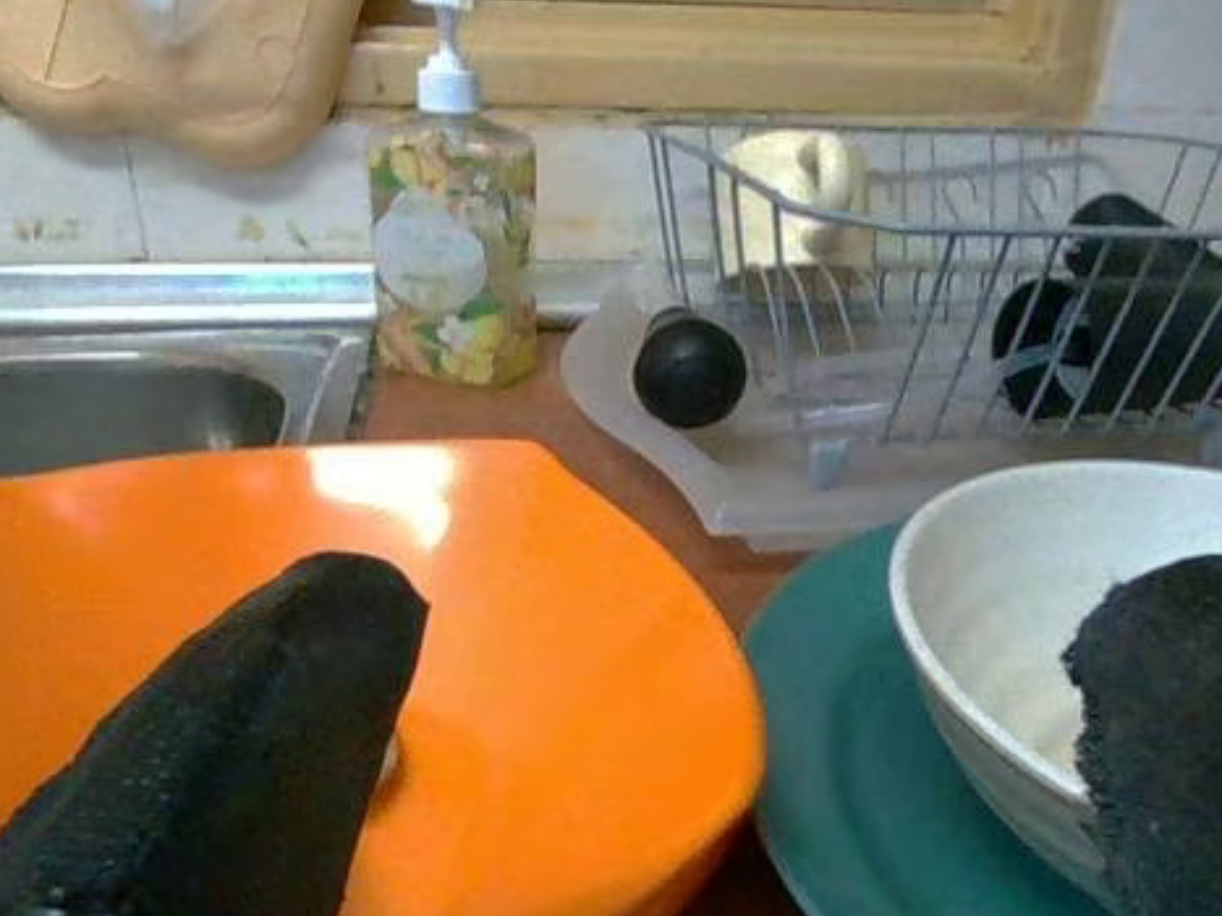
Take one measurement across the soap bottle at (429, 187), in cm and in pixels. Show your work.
Physical size ≈ 7.7 cm
Edges: (372, 187), (535, 187)
Size in the image = 535 - 372 = 163 px
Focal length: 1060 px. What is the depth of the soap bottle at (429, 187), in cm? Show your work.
Distance = focal length · physical size / size in the image = 1060 · 7.7 / 163 = 50.1 cm
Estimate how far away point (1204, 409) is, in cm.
46.2
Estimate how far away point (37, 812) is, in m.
0.06
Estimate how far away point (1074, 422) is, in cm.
45.1
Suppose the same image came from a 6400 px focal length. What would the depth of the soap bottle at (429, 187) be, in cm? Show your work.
Distance = focal length · physical size / size in the image = 6400 · 7.7 / 163 = 302.3 cm
